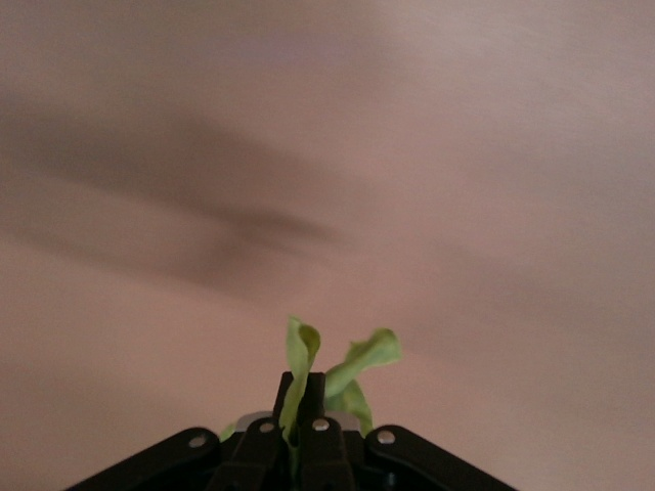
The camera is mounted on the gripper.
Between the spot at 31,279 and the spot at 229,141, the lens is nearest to the spot at 229,141.
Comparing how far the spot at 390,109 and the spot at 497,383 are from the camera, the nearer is the spot at 390,109.
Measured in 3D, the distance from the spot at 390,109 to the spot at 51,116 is 21.9cm.
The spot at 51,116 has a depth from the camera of 25.6cm.
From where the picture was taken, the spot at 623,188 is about 25.8cm away.
